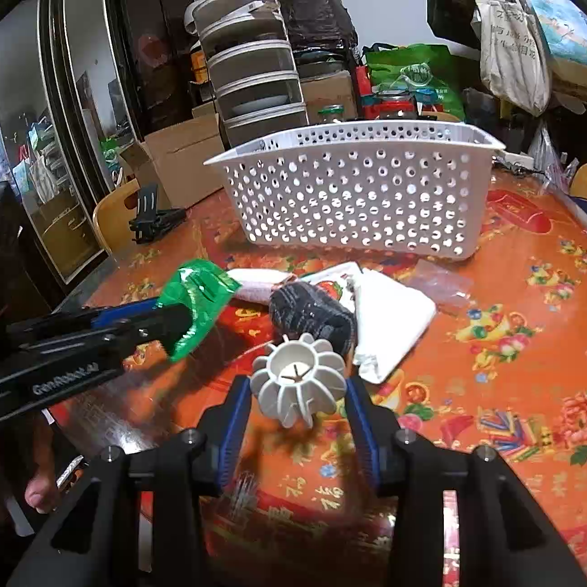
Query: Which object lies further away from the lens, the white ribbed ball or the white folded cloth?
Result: white folded cloth
